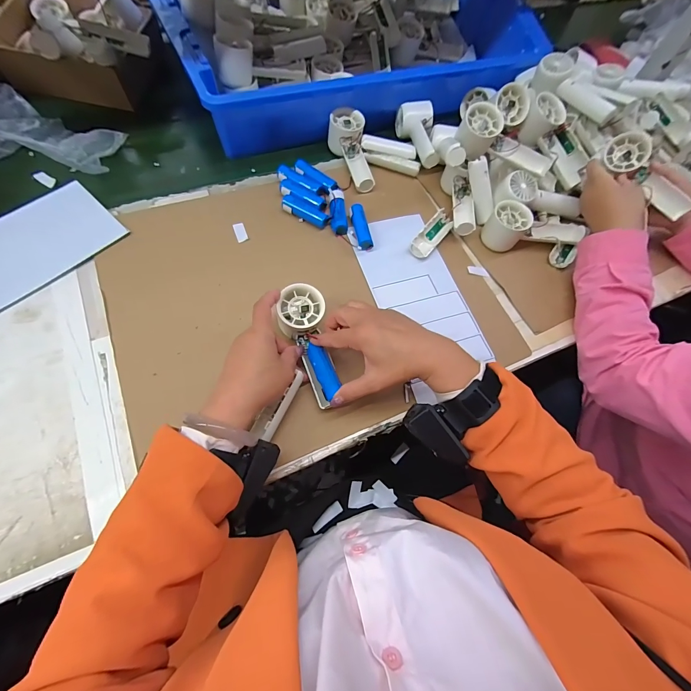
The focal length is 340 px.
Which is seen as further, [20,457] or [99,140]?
[99,140]

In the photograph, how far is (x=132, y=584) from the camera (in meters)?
0.233

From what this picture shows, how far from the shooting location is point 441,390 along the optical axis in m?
0.337

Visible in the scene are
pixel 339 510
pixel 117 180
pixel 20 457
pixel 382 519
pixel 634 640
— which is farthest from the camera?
pixel 117 180

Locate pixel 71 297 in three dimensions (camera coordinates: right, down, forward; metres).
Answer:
(-0.354, -0.062, 0.433)

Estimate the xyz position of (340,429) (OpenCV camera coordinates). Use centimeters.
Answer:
(-0.6, 10.0, 40.0)

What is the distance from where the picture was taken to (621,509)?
0.953 feet

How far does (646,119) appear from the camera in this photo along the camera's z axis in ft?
1.950

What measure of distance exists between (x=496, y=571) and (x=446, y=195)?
53.1 centimetres

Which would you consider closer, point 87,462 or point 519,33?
point 87,462

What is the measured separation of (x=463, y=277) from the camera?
1.658 ft

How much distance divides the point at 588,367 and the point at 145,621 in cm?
53.6

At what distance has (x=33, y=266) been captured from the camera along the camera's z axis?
0.464 metres

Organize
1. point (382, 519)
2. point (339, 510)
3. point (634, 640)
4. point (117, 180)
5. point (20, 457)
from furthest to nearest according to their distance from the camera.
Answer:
point (117, 180)
point (339, 510)
point (20, 457)
point (382, 519)
point (634, 640)

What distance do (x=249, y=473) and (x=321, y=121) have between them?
1.933ft

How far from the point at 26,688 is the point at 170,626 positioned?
0.080m

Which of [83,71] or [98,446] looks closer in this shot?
[98,446]

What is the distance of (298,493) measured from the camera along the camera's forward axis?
3.389 feet

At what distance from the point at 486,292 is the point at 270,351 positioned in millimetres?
336

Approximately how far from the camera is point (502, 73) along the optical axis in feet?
2.086

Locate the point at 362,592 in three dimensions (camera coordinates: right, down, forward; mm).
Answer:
(12, 171, 231)

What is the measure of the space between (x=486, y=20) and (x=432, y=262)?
0.580m

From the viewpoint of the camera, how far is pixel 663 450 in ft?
1.452
